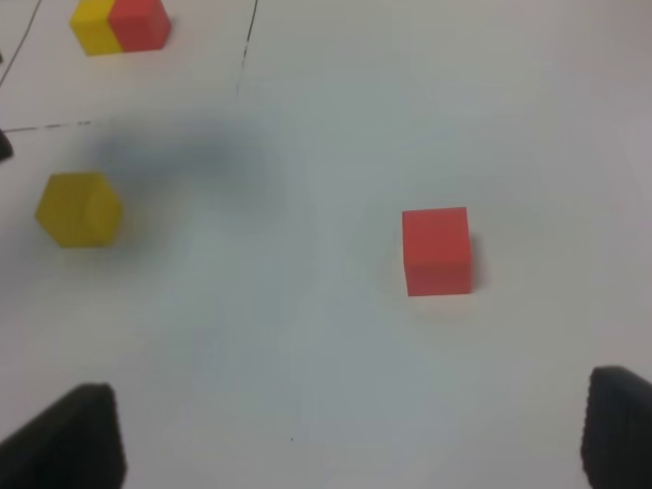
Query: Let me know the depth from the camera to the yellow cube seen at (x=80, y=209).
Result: Close to 0.396 m.
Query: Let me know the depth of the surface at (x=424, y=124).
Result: Close to 0.456 m.
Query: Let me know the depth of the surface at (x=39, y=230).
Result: Close to 0.432 m.
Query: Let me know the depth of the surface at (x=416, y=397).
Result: Close to 0.328 m.
